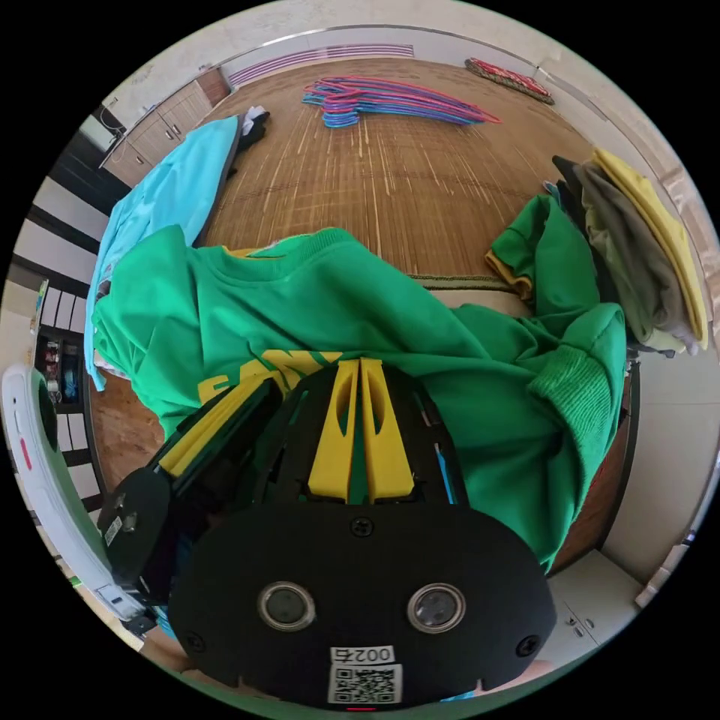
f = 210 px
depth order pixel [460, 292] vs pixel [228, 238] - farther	Pixel [228, 238].
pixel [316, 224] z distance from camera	26.6 centimeters.
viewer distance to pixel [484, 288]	23.9 centimeters.
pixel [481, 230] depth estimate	25.1 centimeters.
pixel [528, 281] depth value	21.1 centimeters.
